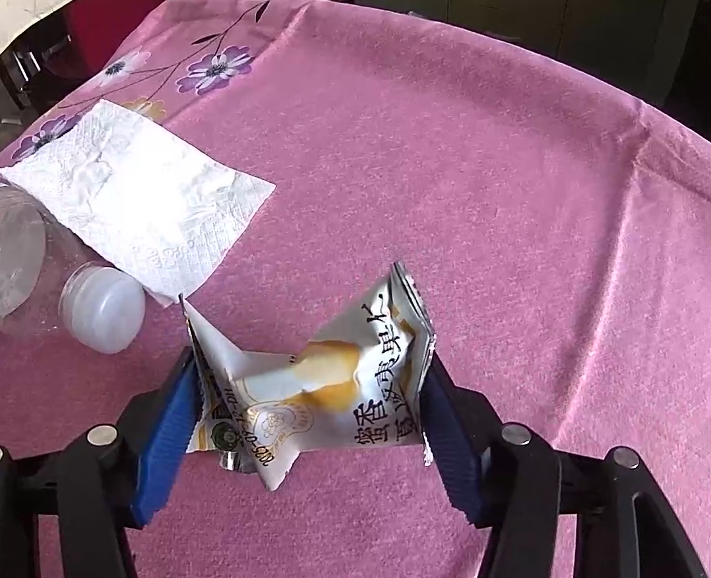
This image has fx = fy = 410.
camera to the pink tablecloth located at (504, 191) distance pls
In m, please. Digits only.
0.185

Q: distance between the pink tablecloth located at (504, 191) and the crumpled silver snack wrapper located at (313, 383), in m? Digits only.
0.140

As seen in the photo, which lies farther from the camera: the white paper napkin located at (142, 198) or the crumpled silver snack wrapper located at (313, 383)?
white paper napkin

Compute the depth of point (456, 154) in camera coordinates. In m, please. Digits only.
0.199

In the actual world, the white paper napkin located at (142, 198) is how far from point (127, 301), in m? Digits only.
0.062

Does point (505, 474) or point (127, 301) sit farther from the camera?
point (127, 301)

